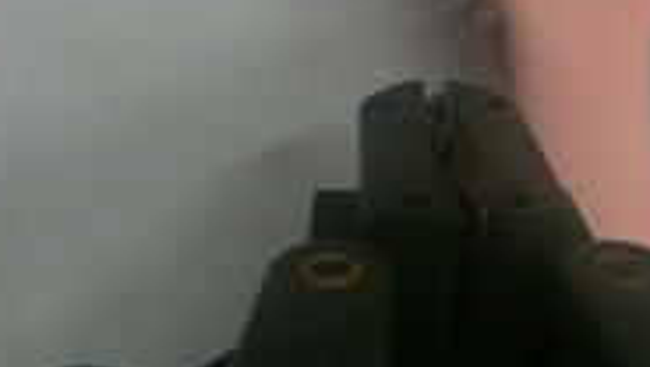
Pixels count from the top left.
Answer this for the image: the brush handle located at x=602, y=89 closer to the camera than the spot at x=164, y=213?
Yes

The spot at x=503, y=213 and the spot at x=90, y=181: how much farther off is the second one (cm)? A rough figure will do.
The spot at x=90, y=181 sits 5 cm further back.

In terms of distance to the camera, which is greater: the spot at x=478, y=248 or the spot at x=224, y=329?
It's the spot at x=224, y=329.

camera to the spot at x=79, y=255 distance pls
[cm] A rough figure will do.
Around 12 cm.

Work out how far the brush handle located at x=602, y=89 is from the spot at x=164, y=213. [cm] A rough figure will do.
Roughly 7 cm in a straight line.

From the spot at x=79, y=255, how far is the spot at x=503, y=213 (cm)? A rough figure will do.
That's roughly 8 cm.

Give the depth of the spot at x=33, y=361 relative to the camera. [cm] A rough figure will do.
It's roughly 12 cm from the lens.

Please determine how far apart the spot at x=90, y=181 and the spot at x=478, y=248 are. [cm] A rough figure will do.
That's roughly 7 cm.

